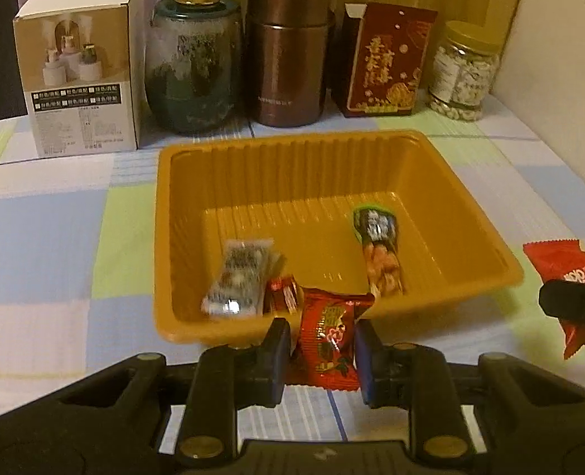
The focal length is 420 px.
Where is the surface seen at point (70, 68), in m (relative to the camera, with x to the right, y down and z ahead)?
(-0.241, -0.178, 0.374)

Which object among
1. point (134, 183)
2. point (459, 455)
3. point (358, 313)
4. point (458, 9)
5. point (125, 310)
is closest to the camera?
point (459, 455)

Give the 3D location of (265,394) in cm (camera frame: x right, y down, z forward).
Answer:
(-0.7, 3.9, 9.9)

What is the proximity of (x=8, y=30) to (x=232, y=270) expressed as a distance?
2.367 feet

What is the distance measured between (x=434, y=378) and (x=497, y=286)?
0.232 meters

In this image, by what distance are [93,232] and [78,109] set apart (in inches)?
5.99

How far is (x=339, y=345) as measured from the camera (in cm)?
14.5

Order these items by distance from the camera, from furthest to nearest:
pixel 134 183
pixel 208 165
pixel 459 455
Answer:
pixel 134 183 → pixel 208 165 → pixel 459 455

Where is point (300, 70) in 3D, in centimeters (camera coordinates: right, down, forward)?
(0.8, -20.5, 48.4)

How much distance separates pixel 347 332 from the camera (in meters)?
0.147

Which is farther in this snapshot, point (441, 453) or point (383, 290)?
point (383, 290)

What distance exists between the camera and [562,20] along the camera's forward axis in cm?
48.4

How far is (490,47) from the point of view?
50.9 cm

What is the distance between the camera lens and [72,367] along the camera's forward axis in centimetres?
27.4

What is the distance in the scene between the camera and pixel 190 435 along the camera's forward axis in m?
0.066

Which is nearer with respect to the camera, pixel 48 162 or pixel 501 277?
pixel 501 277

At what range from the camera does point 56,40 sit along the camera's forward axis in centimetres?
34.7

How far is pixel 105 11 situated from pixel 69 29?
0.044 meters

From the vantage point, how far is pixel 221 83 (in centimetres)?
46.1

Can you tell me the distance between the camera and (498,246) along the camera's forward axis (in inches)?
12.23

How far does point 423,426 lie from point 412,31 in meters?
0.528

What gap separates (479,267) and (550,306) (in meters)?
0.152

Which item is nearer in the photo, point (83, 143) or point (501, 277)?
point (501, 277)
